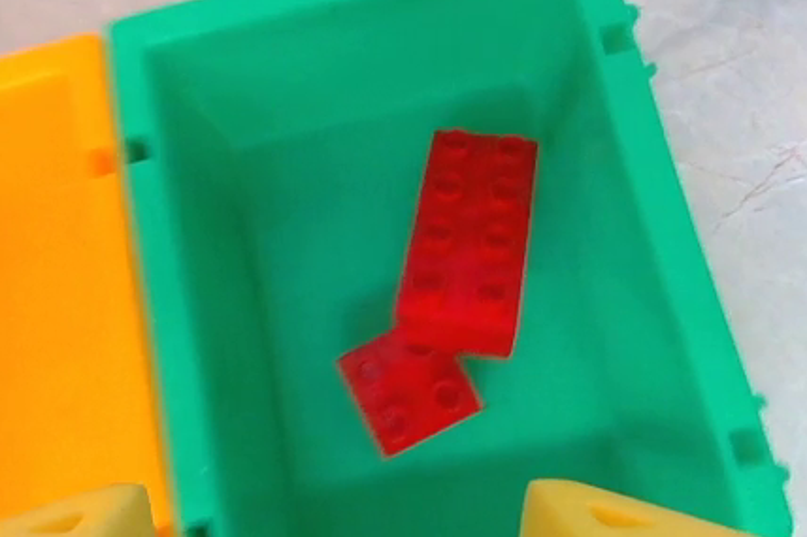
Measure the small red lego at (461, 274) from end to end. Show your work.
True size ≈ 6.3 cm
Edges: (452, 351), (480, 136)
Size in the image = √((480 - 452)² + (351 - 136)²) = 217 px
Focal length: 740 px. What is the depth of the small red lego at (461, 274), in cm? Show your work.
Depth = focal length × true size / size in the image = 740 × 6.3 / 217 = 21.5 cm
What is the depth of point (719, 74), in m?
0.235
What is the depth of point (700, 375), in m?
0.149
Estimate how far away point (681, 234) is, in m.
0.154
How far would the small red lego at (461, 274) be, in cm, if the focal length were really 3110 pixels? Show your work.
Depth = focal length × true size / size in the image = 3110 × 6.3 / 217 = 90.3 cm
